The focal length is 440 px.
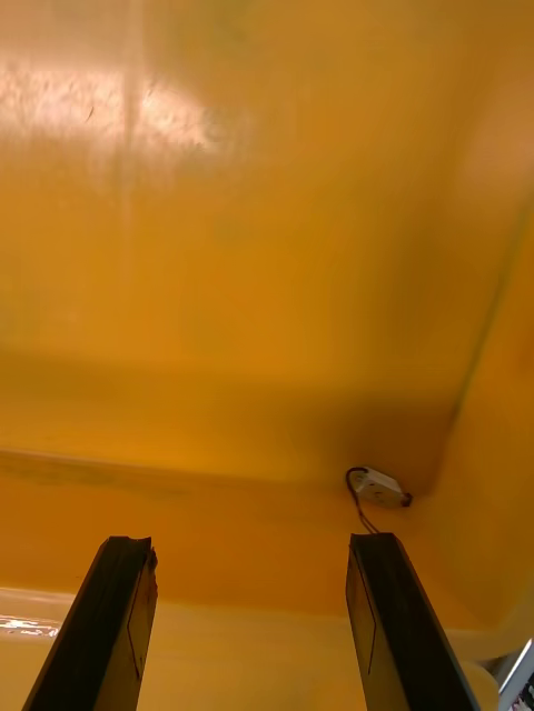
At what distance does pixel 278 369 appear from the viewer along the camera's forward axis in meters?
0.191

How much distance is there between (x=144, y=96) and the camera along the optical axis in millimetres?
152

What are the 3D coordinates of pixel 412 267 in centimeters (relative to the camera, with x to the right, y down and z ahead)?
(6.2, -3.1, 17.4)

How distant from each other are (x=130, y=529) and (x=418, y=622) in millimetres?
138

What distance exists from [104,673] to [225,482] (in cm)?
14.6

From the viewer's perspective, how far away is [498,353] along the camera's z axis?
0.579 feet

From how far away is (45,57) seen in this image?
0.483 ft

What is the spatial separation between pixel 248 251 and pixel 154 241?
3.7cm

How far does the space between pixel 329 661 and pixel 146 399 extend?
12.7cm

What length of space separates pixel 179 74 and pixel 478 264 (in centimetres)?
13.3

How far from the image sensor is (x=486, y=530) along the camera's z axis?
0.170 metres

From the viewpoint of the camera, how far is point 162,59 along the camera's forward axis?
0.148 metres

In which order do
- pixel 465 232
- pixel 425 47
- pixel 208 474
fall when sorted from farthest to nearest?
1. pixel 208 474
2. pixel 465 232
3. pixel 425 47

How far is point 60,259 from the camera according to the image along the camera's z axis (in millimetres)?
173

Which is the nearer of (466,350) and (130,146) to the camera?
(130,146)

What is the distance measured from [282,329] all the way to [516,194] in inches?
4.07

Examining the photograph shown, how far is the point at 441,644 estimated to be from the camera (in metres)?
0.070

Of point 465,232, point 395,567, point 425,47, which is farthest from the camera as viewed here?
point 465,232

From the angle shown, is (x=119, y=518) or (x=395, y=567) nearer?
(x=395, y=567)

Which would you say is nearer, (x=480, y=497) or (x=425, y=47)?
(x=425, y=47)

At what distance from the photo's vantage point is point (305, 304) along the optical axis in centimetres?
18.0

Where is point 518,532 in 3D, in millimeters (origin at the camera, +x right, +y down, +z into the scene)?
(93, 67, 153)

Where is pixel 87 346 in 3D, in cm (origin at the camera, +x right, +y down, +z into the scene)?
(-7.2, 0.1, 18.7)
